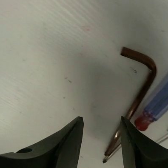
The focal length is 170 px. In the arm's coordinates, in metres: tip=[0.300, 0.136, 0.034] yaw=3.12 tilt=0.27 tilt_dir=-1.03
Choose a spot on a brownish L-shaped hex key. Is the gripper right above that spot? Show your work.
Brownish L-shaped hex key: at (143, 89)
Spot straight below the gripper: (105, 103)
Gap right in the picture ≈ 0.035 m
Gap up in the picture ≈ 0.023 m
Picture right, in the arm's axes = (cos(yaw), sin(yaw)) = (cos(3.12), sin(3.12)) = (-1.000, 0.022)
Picture up, in the arm's axes = (-sin(yaw), cos(yaw)) = (-0.022, -1.000)
Move = gap right × picture right + gap up × picture up = 0.035 × (-1.000, 0.022) + 0.023 × (-0.022, -1.000) = (-0.036, -0.022) m
Target = tip + move = (0.300, 0.136) + (-0.036, -0.022) = (0.264, 0.114) m
Distance to move = √((-0.036)² + (-0.022)²) = 0.042 m
Lined up (within 0.02 m)? 0.042 ≥ 0.02, so no
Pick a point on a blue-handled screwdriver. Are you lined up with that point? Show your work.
Blue-handled screwdriver: at (167, 92)
Spot straight below the gripper: (105, 103)
Gap right in the picture ≈ 0.054 m
Gap up in the picture ≈ 0.024 m
Picture right, in the arm's axes = (cos(yaw), sin(yaw)) = (cos(3.12), sin(3.12)) = (-1.000, 0.022)
Picture up, in the arm's axes = (-sin(yaw), cos(yaw)) = (-0.022, -1.000)
Move = gap right × picture right + gap up × picture up = 0.054 × (-1.000, 0.022) + 0.024 × (-0.022, -1.000) = (-0.055, -0.023) m
Target = tip + move = (0.300, 0.136) + (-0.055, -0.023) = (0.245, 0.113) m
Distance to move = √((-0.055)² + (-0.023)²) = 0.060 m
Lined up (within 0.02 m)? 0.060 ≥ 0.02, so no
